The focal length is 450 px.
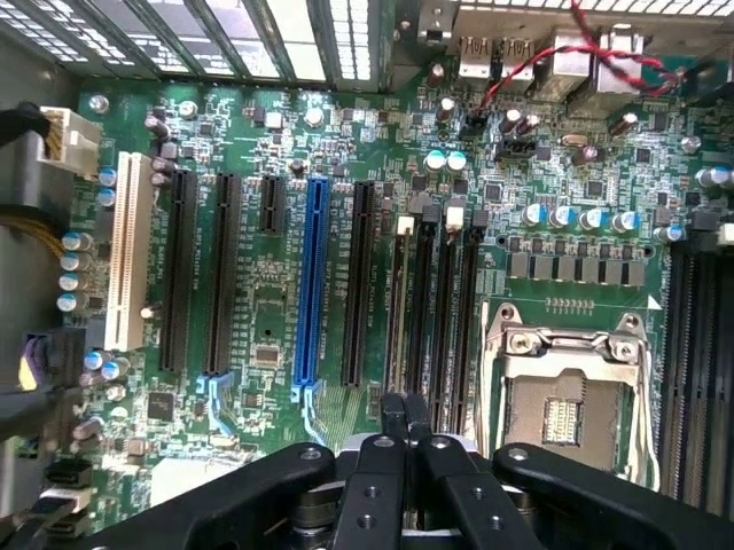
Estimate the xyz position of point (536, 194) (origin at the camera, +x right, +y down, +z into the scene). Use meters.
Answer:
(0.076, -0.039, 0.202)

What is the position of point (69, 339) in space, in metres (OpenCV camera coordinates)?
(-0.129, 0.026, 0.195)

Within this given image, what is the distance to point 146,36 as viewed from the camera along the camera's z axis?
0.554ft

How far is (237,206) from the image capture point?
20.2 centimetres

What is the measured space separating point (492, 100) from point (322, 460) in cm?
17.2

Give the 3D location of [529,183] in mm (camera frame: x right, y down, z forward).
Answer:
(73, -43, 202)

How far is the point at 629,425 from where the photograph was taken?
0.20 metres

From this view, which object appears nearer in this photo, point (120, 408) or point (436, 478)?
point (436, 478)

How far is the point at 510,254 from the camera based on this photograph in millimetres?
198

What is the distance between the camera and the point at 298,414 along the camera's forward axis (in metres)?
0.20

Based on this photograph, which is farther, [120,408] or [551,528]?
[120,408]

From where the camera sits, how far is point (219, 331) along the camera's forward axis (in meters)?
0.20

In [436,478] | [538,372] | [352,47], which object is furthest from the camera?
[538,372]

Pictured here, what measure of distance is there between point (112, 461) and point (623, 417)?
232 millimetres

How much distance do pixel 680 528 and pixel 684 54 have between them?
19.4cm

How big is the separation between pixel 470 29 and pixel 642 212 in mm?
111

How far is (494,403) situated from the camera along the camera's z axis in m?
0.20

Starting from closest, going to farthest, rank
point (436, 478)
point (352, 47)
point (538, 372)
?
point (436, 478), point (352, 47), point (538, 372)

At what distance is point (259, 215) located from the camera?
0.20 metres

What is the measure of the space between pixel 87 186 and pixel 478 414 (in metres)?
0.21

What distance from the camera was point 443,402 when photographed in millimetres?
200

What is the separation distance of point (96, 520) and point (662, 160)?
30.6cm
